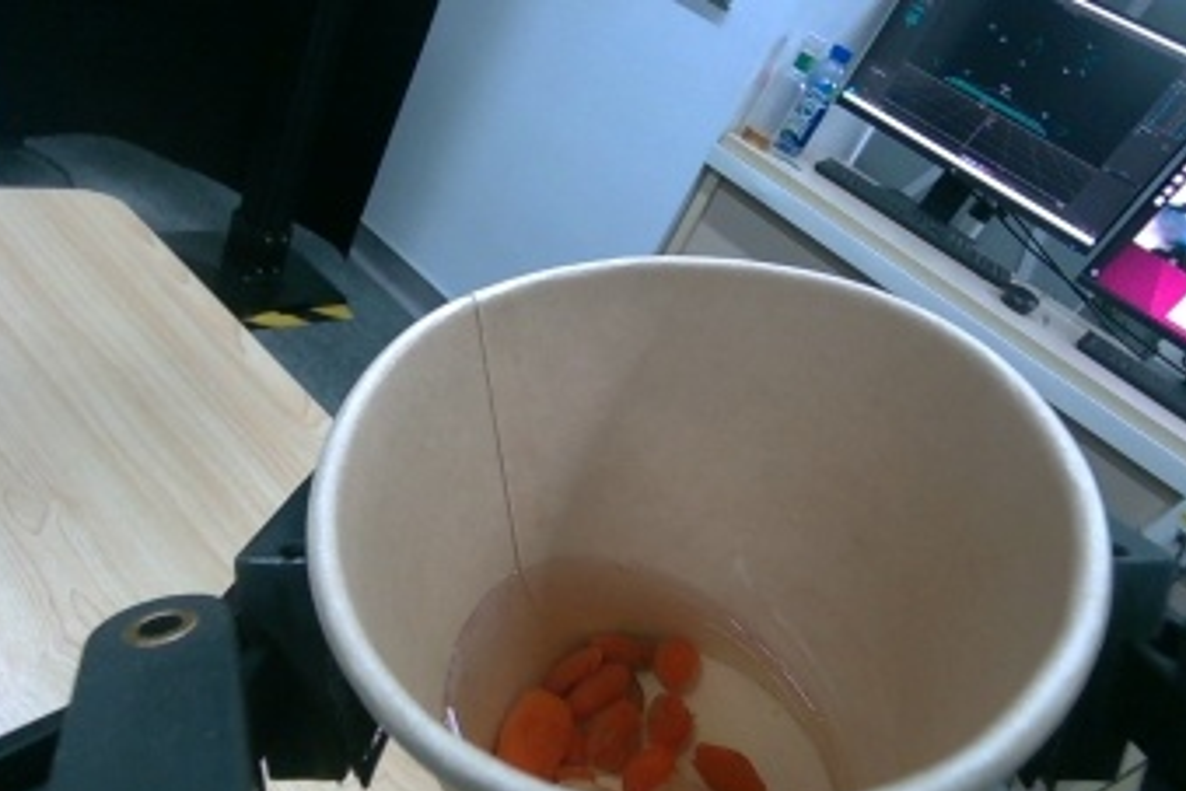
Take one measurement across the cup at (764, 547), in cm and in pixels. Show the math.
Actual size ≈ 6.9 cm
Edges: (309, 547), (1110, 547)
Size in pixels = 1110 - 309 = 801 px
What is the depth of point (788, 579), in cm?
12.1
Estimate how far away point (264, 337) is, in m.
1.510
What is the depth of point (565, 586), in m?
0.129
